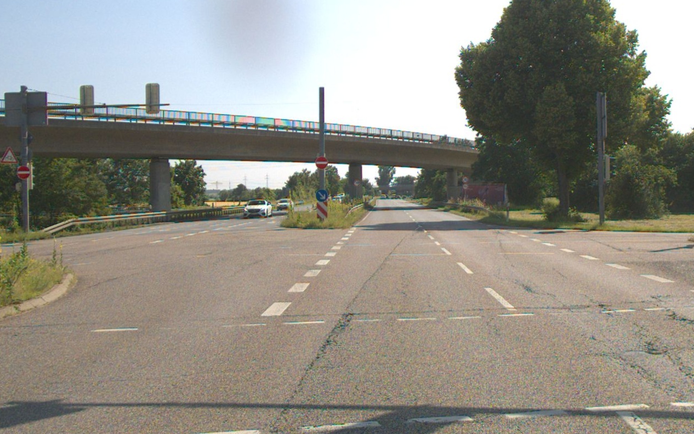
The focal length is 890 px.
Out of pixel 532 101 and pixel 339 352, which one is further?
pixel 532 101

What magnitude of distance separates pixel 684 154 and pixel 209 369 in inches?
3005

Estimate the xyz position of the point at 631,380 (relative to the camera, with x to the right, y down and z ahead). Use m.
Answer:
(2.42, 1.32, 7.41)

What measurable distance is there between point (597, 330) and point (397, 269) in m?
8.97

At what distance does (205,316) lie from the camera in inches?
452

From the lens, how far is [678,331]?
390 inches

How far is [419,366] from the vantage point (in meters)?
7.97

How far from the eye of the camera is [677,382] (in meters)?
7.28

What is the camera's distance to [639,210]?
6232cm

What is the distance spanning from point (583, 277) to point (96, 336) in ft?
32.3

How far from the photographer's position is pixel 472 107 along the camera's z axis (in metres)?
52.3

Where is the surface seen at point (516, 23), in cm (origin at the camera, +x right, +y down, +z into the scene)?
(1003, -1092, 5155)

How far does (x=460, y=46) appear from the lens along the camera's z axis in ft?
173

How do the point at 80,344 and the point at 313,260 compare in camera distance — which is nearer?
the point at 80,344

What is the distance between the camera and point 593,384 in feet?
23.6

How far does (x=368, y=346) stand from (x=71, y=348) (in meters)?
3.03

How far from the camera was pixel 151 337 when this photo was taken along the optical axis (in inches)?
387

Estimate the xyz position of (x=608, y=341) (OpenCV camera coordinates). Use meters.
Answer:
(2.82, 1.28, 9.39)

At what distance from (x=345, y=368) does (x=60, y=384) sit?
237 centimetres

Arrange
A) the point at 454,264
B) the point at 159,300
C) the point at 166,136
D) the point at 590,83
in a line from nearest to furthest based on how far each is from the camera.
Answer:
1. the point at 159,300
2. the point at 454,264
3. the point at 590,83
4. the point at 166,136

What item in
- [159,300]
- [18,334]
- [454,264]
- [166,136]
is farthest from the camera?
[166,136]

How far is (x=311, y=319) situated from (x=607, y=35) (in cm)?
4390

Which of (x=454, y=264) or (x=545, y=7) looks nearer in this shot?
(x=454, y=264)
